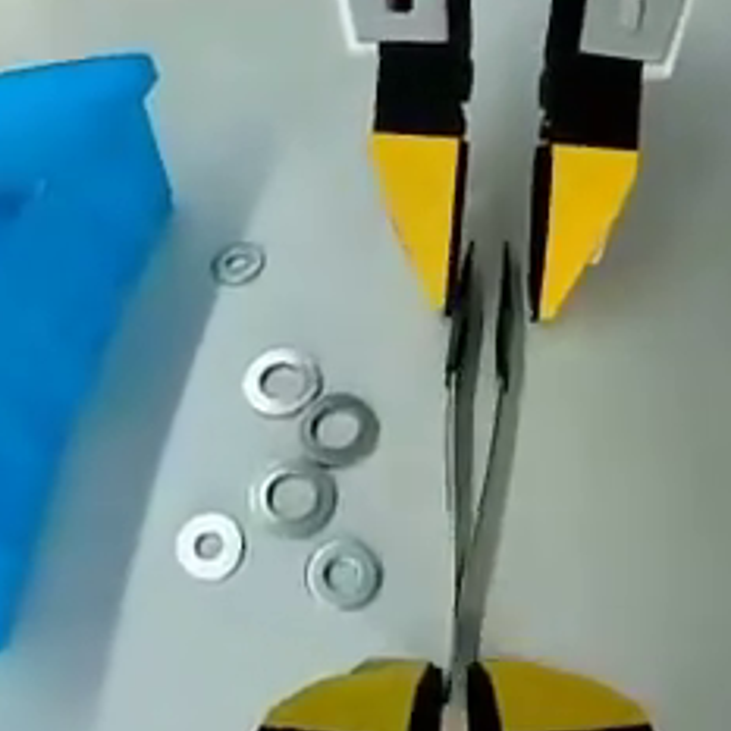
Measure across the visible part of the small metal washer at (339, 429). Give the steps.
Real span ≈ 1.9 cm
Endpoints: (299, 429), (378, 429)
Span in the image = 378 − 299 = 79 px
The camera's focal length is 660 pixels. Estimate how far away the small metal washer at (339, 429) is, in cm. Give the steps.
Depth = focal length × real span ÷ span in the image = 660 × 1.9 ÷ 79 = 15.9 cm
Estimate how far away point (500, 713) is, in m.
0.086
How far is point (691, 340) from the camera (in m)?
0.171
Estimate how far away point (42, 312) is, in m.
0.133
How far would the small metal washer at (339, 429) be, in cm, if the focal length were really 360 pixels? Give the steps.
Depth = focal length × real span ÷ span in the image = 360 × 1.9 ÷ 79 = 8.7 cm
